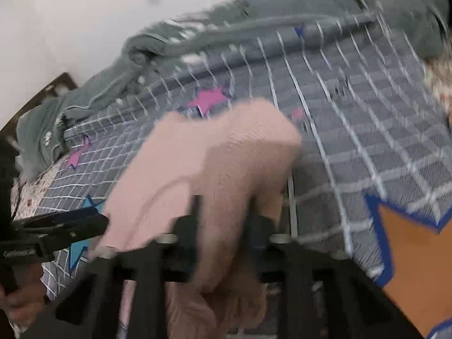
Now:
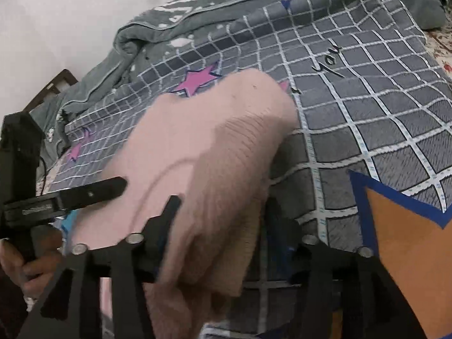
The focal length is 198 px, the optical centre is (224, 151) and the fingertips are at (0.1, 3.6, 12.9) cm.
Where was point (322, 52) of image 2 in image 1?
[332, 79]
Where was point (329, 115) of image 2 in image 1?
[341, 140]
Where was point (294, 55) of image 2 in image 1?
[305, 80]
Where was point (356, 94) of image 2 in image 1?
[363, 121]
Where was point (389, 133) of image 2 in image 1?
[394, 156]
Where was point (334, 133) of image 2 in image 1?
[347, 155]
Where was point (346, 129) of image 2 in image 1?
[356, 152]
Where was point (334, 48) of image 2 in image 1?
[342, 76]
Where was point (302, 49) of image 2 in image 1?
[313, 76]
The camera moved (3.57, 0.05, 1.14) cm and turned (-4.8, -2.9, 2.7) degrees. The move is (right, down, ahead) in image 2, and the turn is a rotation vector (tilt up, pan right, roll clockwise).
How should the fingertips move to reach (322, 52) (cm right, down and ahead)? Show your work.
Same point in image 1: (332, 79)
Lens distortion: too large to triangulate
Depth ≈ 23.8 cm
Right of the camera ≈ 14.5 cm
Down from the camera ≈ -14.7 cm
Offset = (right, down, depth) - fingertips = (14.5, -14.7, 23.8) - (0.1, 3.6, 12.9) = (14.4, -18.3, 10.9) cm
Would the fingertips close on that exact spot? no
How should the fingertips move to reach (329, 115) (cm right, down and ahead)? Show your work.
Same point in image 1: (341, 140)
Lens distortion: too large to triangulate
Depth ≈ 16.3 cm
Right of the camera ≈ 9.8 cm
Down from the camera ≈ -3.3 cm
Offset = (right, down, depth) - fingertips = (9.8, -3.3, 16.3) - (0.1, 3.6, 12.9) = (9.7, -6.9, 3.4) cm
Would the fingertips close on that exact spot? no
